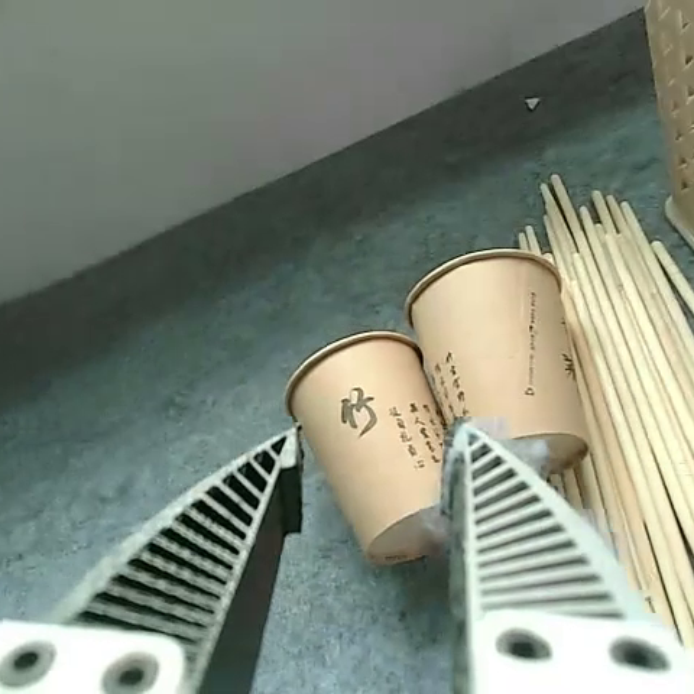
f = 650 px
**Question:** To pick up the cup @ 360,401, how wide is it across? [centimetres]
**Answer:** 5.3

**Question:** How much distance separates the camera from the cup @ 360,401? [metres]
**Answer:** 0.269

